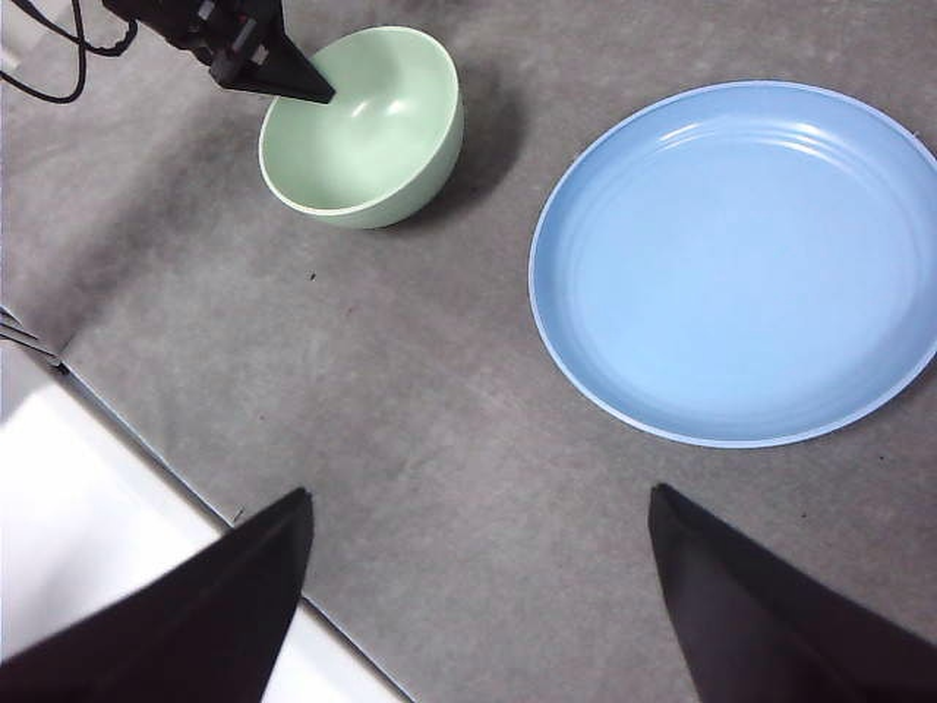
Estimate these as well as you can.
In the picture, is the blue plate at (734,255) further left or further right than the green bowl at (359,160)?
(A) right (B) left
A
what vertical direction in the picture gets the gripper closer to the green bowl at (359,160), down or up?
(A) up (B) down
A
